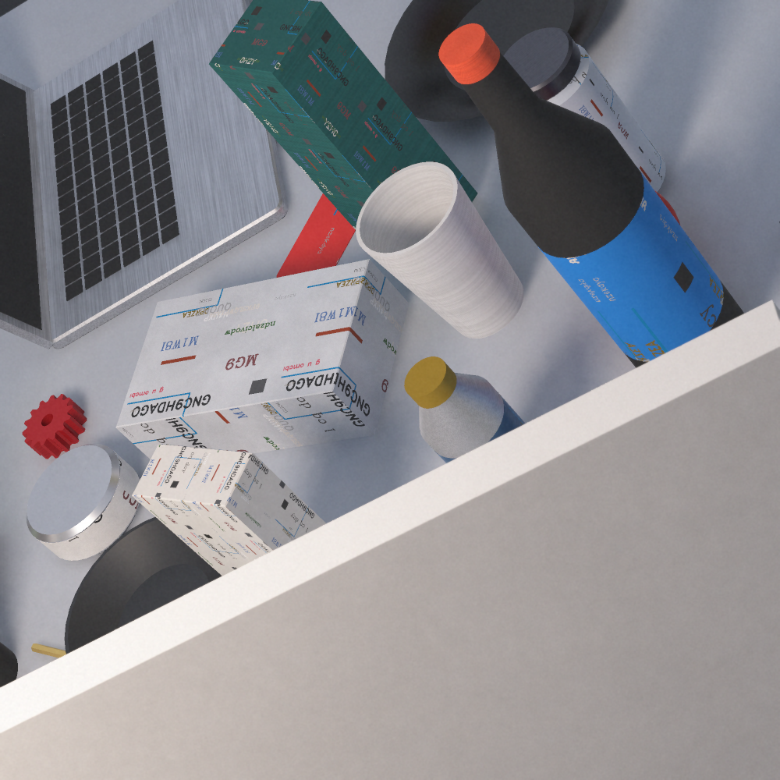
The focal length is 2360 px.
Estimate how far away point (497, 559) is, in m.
0.800
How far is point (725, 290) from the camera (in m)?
1.481
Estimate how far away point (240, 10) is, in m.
2.012
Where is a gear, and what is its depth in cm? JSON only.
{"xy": [54, 426], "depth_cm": 180.5}
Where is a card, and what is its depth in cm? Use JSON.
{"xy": [319, 240], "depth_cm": 179.1}
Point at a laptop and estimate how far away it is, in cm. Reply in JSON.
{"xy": [127, 175], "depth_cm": 195.9}
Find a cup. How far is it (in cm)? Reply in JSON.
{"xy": [447, 256], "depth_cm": 156.1}
